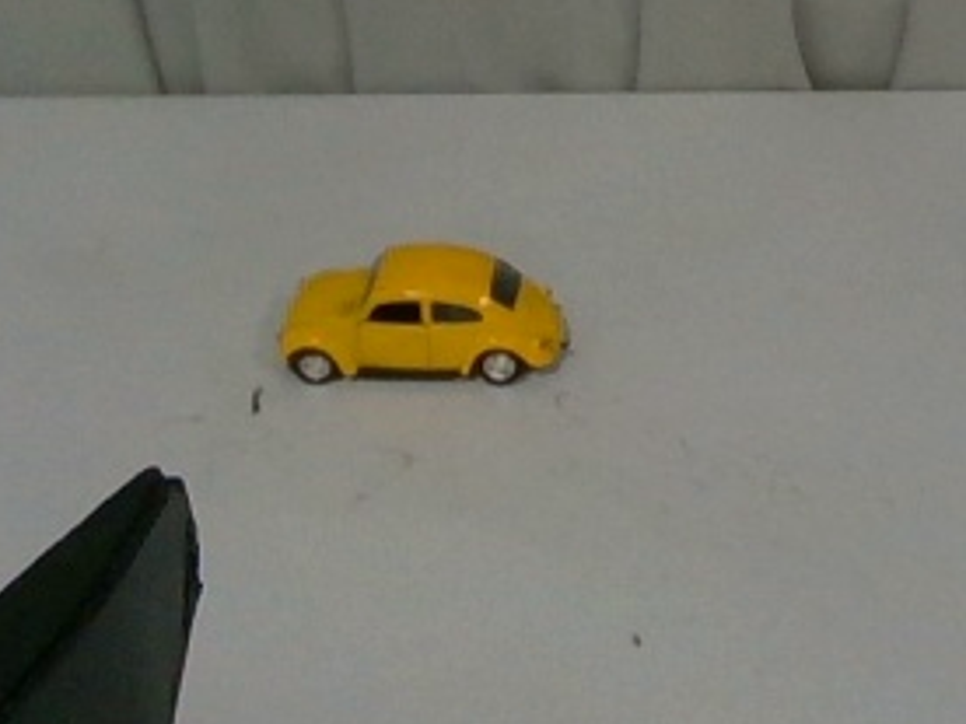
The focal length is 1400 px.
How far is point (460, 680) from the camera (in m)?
0.408
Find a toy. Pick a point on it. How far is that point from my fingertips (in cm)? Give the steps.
Where the fingertips would meet: pixel (691, 480), depth ≈ 10.0 cm
Toy: pixel (435, 309), depth ≈ 48.5 cm
Ahead = object depth − fingertip depth = 48.5 − 10.0 = 38.5 cm
Right of the fingertips ≈ -5.9 cm
Down from the fingertips ≈ 2.7 cm
Distance = √(ahead² + right² + down²) = √(38.5² + (-5.9)² + 2.7²) = 39.0 cm
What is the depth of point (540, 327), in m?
0.493
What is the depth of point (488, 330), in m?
0.486
